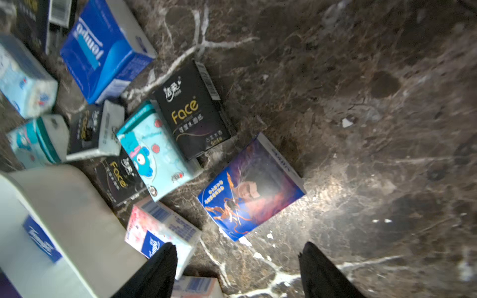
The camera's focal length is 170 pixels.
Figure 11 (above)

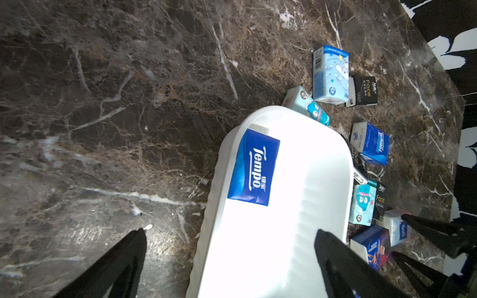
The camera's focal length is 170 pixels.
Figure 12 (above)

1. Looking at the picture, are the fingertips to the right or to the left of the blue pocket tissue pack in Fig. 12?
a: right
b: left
b
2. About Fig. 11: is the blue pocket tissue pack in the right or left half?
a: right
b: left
b
